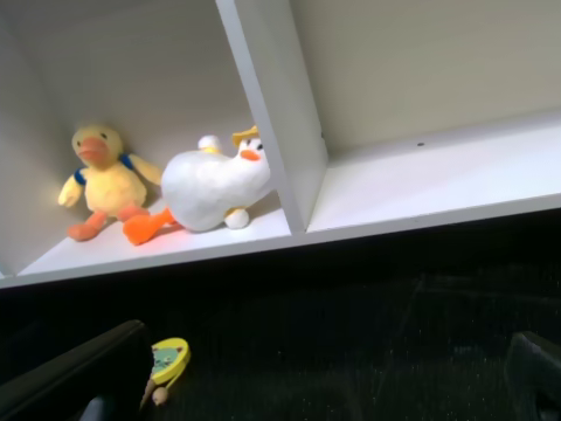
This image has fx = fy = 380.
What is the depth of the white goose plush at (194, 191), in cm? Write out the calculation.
Actual size ≈ 7.5 cm
Edge pixels: (186, 152), (202, 231)
Apparent size = sqrt((202 - 186)^2 + (231 - 152)^2) = 81 px
Distance = focal length * actual size / apparent size = 380 * 7.5 / 81 = 35.2 cm
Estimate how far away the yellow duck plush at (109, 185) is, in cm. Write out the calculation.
Actual size ≈ 10.9 cm
Edge pixels: (100, 231), (120, 140)
Apparent size = sqrt((120 - 100)^2 + (231 - 140)^2) = 93 px
Distance = focal length * actual size / apparent size = 380 * 10.9 / 93 = 44.5 cm
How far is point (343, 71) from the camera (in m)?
0.442
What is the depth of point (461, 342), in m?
0.295
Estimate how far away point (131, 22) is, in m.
0.404
